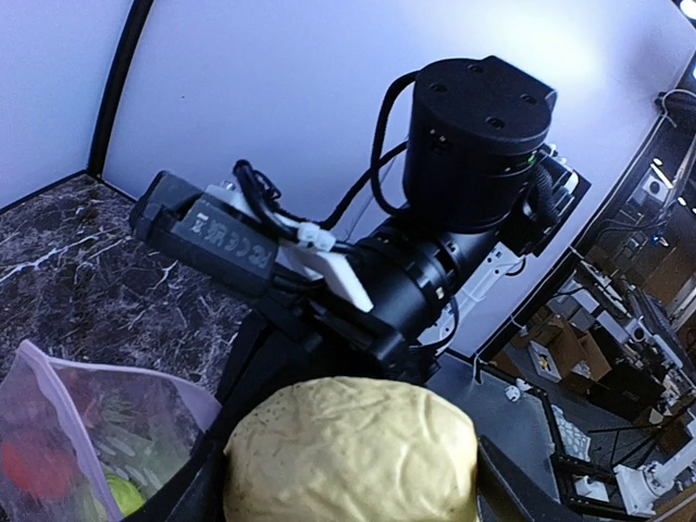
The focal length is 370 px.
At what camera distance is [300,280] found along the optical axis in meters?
0.161

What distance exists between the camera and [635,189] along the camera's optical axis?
569mm

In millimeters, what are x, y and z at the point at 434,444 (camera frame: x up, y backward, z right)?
(-39, -73, 21)

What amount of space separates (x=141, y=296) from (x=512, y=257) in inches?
21.19

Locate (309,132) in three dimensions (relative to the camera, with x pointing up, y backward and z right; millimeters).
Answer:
(239, -657, -54)

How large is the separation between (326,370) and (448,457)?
80 mm

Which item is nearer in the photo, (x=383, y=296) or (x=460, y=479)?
(x=460, y=479)

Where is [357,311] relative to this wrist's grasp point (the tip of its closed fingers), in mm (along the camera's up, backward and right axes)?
(35, -54, 5)

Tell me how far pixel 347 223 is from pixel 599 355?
3253 millimetres

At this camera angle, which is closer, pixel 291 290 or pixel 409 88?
pixel 291 290

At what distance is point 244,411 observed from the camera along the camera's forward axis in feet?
0.472

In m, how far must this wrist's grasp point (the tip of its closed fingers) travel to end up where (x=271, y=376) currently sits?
0.060

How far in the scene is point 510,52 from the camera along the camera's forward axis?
1.741 feet

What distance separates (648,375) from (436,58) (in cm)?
373.3

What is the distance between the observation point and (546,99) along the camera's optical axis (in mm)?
132

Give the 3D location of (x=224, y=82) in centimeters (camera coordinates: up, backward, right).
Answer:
(34.4, -63.4, -21.8)

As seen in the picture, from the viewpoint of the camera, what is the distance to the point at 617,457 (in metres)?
2.157

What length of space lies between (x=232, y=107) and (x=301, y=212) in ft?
0.821

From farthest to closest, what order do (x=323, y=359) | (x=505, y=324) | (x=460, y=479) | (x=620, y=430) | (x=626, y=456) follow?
(x=620, y=430) > (x=626, y=456) > (x=505, y=324) > (x=323, y=359) > (x=460, y=479)

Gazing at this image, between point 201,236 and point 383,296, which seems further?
point 383,296

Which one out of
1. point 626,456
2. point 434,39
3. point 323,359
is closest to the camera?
point 323,359

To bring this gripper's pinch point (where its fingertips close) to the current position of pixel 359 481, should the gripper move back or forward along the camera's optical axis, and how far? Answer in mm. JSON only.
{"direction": "back", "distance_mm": 28}

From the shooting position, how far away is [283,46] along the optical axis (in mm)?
590

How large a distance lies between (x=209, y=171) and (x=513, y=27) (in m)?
0.646

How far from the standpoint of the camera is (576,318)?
321.8cm

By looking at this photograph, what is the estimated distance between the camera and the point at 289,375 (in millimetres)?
143

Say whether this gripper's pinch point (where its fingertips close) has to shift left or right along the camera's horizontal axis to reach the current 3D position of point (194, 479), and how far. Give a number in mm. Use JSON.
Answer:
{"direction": "left", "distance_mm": 34}
